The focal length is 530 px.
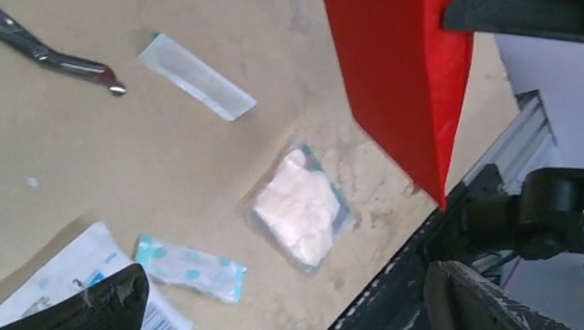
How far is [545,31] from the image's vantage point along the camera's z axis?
0.264 m

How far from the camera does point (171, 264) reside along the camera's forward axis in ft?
1.230

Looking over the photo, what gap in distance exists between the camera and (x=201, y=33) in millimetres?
422

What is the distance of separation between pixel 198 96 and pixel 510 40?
1.847 feet

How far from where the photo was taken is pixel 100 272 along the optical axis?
0.332 meters

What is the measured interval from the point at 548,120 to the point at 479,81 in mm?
191

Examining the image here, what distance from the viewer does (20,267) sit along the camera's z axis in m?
0.318

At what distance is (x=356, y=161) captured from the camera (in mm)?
519

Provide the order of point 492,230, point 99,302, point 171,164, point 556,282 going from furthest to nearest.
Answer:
point 556,282 → point 492,230 → point 171,164 → point 99,302

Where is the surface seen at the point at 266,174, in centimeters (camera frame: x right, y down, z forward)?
(-2.0, 0.8, 44.5)

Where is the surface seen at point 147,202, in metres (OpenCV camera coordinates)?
(-0.100, 0.027, 0.375)

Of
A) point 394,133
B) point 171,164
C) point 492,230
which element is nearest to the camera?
point 394,133

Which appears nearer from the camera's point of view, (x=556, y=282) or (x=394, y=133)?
(x=394, y=133)

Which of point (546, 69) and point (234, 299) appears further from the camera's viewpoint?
point (546, 69)

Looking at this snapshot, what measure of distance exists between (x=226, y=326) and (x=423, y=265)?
251 mm

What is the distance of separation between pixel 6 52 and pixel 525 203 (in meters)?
0.465

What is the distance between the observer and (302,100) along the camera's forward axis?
483 millimetres

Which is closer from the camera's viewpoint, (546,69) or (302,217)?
(302,217)

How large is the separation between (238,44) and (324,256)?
0.195 metres

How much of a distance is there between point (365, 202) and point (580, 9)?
29.5 cm

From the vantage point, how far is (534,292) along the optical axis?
0.706m

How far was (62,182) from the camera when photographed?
33.9 centimetres

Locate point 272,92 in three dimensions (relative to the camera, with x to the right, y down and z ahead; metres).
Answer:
(-0.016, -0.061, 0.461)
